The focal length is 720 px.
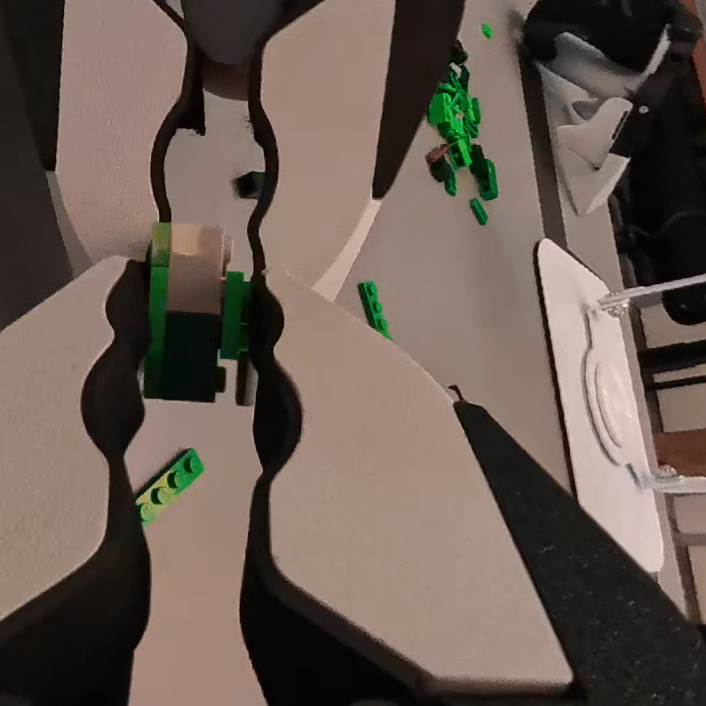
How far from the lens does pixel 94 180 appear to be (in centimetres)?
14.1

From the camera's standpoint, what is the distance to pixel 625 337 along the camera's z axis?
684 mm

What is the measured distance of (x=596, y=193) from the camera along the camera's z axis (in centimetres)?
63.0

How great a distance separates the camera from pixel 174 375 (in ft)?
0.408

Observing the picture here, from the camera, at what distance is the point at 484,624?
7.2 centimetres
